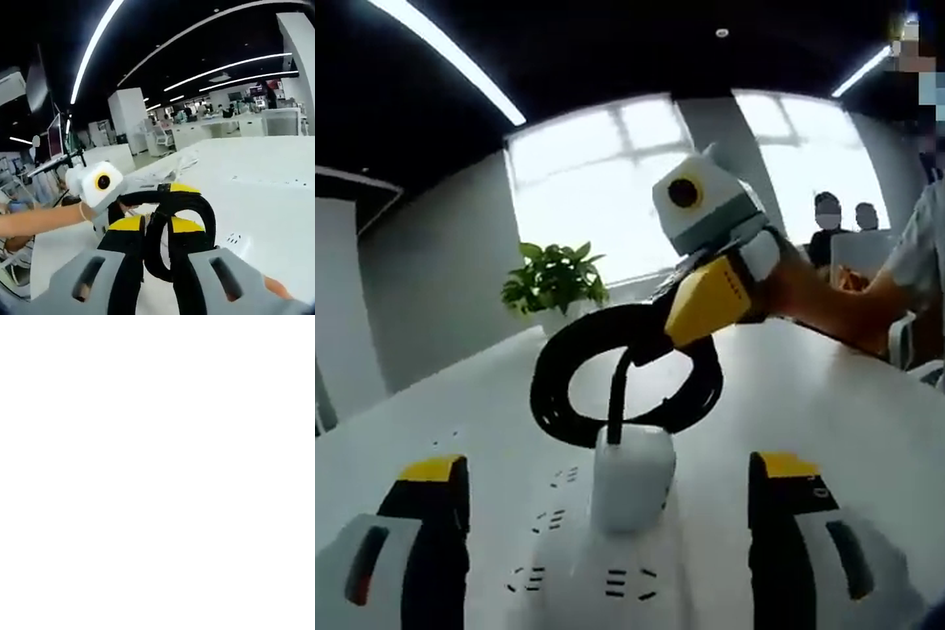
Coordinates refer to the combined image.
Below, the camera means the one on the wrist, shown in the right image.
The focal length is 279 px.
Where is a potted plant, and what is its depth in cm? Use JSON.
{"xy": [554, 279], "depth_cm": 89.2}
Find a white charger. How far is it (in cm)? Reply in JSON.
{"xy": [632, 479], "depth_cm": 11.1}
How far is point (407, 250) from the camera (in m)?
2.369
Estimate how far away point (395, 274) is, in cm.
241.7
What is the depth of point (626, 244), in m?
2.316
